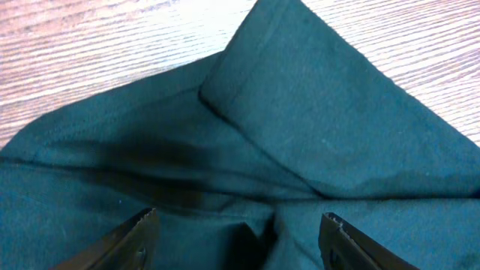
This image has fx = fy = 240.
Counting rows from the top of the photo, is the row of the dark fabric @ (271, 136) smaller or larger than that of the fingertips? Smaller
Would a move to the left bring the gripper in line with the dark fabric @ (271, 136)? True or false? False
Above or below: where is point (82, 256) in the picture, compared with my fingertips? Below
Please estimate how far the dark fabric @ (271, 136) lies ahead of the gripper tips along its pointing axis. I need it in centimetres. 7.4 cm
